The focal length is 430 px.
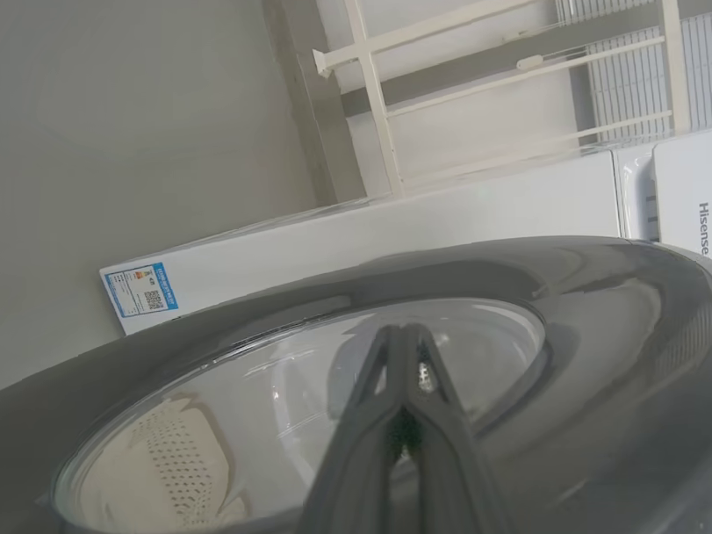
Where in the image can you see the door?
(643, 347)

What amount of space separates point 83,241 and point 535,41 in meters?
1.182

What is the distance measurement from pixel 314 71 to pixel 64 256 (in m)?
0.895

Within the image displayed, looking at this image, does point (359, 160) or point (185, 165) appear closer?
point (185, 165)

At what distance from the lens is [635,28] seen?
3.521 ft

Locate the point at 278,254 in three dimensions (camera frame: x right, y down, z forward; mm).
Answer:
(-89, -14, 529)

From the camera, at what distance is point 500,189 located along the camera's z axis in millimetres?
442

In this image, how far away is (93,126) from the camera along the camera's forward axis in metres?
0.784

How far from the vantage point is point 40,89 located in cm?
70.7

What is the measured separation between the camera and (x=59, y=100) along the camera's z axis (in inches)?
28.82

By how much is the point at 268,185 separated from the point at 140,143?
1.240 feet

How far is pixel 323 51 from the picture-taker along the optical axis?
132.0 cm

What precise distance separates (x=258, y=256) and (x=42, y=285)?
0.328 metres

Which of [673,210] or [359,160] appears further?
[359,160]

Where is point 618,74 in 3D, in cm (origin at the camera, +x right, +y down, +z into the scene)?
(72.8, -54.0, 111.5)

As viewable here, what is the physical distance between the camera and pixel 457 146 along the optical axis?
130.6cm

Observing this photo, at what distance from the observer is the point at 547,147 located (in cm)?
122.2

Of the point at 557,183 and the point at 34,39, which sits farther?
the point at 34,39
